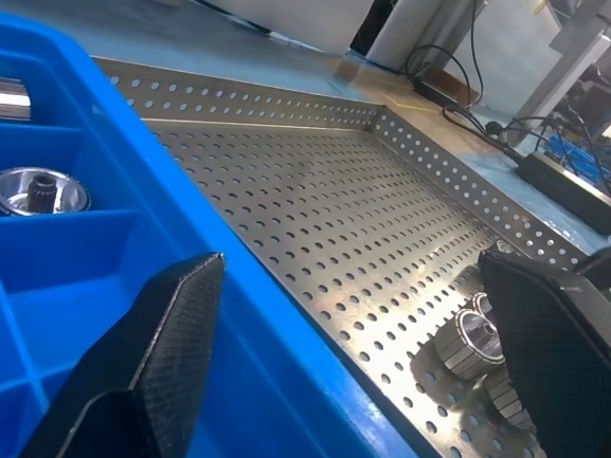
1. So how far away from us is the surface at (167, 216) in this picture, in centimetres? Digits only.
14.7
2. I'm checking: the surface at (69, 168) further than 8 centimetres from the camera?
yes
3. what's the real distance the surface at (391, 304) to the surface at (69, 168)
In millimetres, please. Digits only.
194
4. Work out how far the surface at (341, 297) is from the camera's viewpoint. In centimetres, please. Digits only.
24.6
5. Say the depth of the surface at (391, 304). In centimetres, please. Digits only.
26.5
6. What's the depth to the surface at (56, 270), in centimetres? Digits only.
15.2
